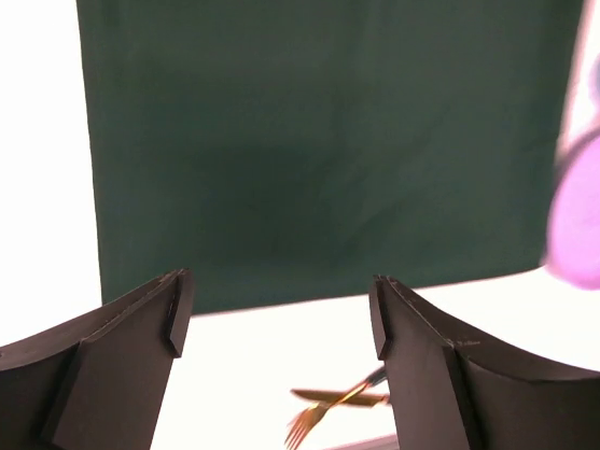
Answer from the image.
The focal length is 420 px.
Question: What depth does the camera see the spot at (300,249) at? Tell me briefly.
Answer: Depth: 378 millimeters.

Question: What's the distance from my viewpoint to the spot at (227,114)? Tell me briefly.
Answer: Around 333 millimeters.

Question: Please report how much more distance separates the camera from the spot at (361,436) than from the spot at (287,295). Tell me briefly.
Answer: The spot at (361,436) is farther by 91 millimeters.

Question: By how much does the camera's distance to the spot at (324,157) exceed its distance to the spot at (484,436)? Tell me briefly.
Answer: It's 303 millimeters farther away.

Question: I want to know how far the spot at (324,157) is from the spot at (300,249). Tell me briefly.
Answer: About 83 millimeters.

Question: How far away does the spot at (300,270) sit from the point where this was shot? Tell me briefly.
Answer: It's 382 millimeters away.

